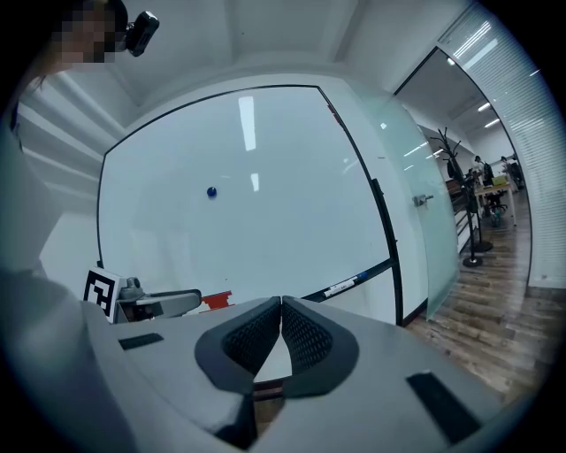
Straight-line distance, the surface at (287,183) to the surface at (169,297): 40.2 cm.
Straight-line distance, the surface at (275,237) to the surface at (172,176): 41.7 cm.
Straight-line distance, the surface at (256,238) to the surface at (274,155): 28.0 cm.
